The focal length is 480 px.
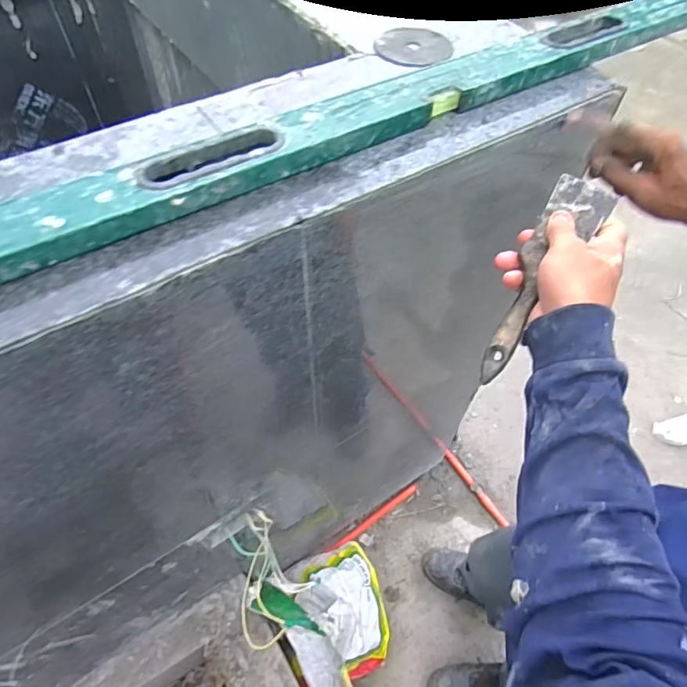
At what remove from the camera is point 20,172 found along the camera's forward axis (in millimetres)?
404

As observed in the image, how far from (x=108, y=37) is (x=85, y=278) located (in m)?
1.32

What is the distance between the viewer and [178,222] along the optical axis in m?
0.38

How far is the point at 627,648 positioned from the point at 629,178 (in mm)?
410

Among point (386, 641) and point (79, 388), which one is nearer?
point (79, 388)

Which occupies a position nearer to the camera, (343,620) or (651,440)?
(343,620)

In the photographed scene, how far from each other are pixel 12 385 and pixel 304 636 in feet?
2.71

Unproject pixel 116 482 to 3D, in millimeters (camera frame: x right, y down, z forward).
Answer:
(-234, 143, 497)

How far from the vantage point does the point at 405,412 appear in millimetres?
1485

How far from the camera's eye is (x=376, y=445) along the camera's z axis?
1474mm

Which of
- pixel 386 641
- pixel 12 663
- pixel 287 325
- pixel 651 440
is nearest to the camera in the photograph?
pixel 287 325

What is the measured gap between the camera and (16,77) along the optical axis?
1245mm

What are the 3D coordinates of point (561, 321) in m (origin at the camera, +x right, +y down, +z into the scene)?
(0.160, -0.016, 0.355)

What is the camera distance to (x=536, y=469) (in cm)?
34.9

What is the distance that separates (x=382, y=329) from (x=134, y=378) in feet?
4.61

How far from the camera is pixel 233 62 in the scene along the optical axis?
2.741 ft

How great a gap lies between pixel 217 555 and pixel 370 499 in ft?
1.64

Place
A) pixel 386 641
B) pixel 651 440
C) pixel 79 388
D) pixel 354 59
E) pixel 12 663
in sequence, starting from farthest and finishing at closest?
pixel 651 440 > pixel 386 641 > pixel 12 663 > pixel 354 59 > pixel 79 388

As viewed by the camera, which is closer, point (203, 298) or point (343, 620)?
point (203, 298)

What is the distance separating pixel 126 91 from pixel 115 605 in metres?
1.37

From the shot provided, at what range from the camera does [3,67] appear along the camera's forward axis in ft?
3.98

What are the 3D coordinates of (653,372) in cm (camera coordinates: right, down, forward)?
(110.6, 10.5, 171.8)

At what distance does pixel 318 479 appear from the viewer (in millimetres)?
1417
